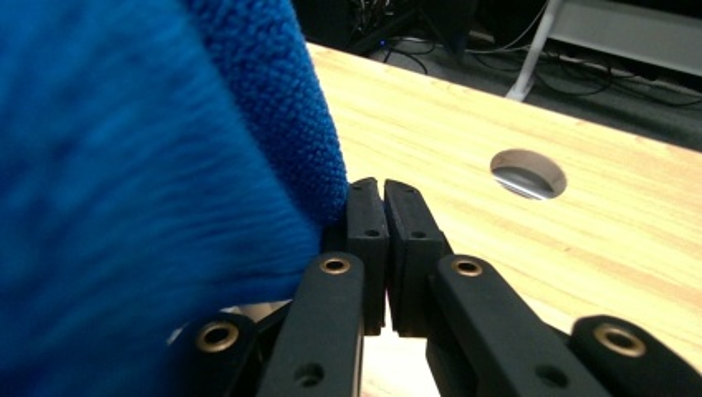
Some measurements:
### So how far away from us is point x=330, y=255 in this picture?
0.073 meters

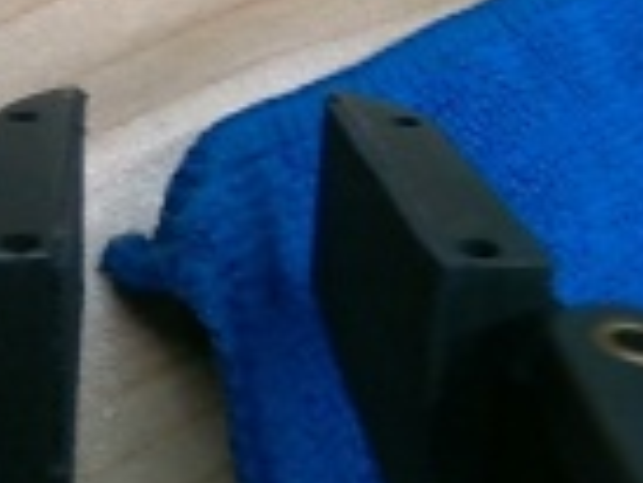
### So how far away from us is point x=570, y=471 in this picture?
0.069 meters

